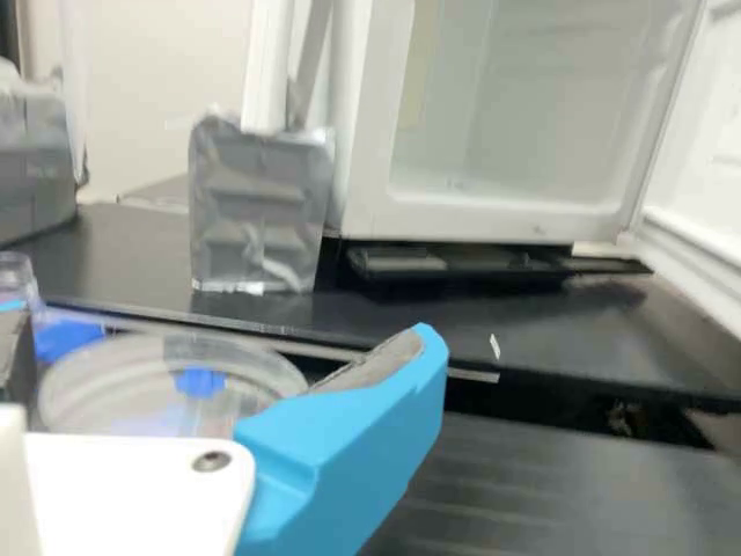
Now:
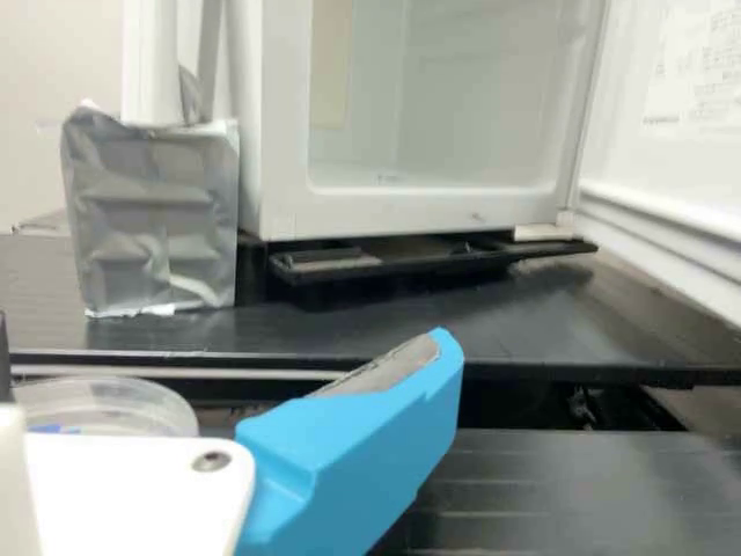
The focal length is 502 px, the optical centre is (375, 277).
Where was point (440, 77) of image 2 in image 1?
[516, 88]
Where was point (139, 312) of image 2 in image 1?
[235, 289]
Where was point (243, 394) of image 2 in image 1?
[319, 369]
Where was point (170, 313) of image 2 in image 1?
[260, 293]
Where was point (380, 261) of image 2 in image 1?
[444, 263]
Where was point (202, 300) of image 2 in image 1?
[286, 284]
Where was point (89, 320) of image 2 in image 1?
[195, 292]
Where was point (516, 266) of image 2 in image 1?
[571, 281]
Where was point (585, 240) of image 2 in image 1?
[642, 262]
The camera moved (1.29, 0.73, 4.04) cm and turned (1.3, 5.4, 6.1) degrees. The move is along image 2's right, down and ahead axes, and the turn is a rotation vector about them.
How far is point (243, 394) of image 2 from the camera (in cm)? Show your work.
In image 1: (319, 369)
Lens distortion: small
Corrected for the turn = (319, 369) rotated by (-1.3, -5.4, -6.1) degrees = (281, 390)
Disparity in x = 281 - 243 = 38 px
Pixels from centre = 281 - 375 = -94 px
Depth = (focal length × move right - pixels from centre × move ahead) / disparity = (502 × 1.29 - (-94) × 4.04) / 38 = (647.58 - (-379.76)) / 38 = 1027.34 / 38 = 27.0 cm
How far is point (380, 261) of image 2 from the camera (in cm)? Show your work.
In image 1: (444, 263)
Lens distortion: small
Corrected for the turn = (444, 263) rotated by (-1.3, -5.4, -6.1) degrees = (395, 270)
Disparity in x = 395 - 380 = 15 px
Pixels from centre = 395 - 375 = 20 px
Depth = (focal length × move right - pixels from centre × move ahead) / disparity = (502 × 1.29 - 20 × 4.04) / 15 = (647.58 - 80.8) / 15 = 566.78 / 15 = 37.8 cm
